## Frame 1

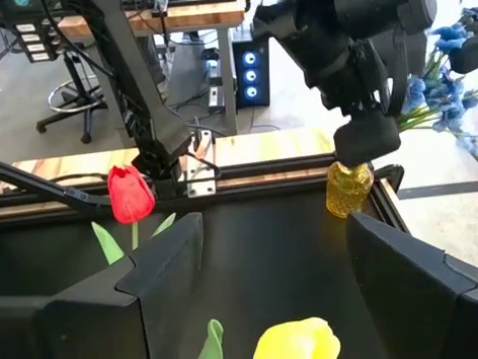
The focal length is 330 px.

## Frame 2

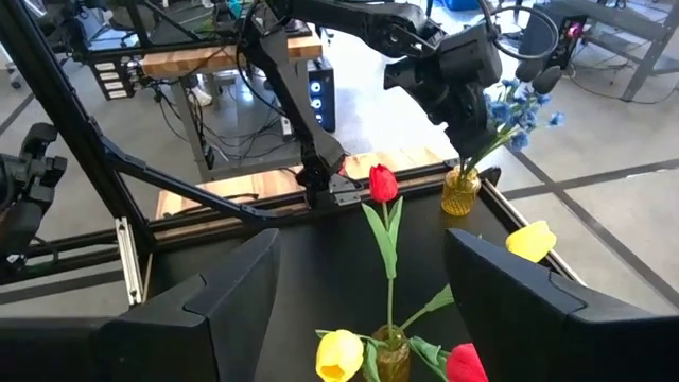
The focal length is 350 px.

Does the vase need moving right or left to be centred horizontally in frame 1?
left
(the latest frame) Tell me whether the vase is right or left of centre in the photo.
right
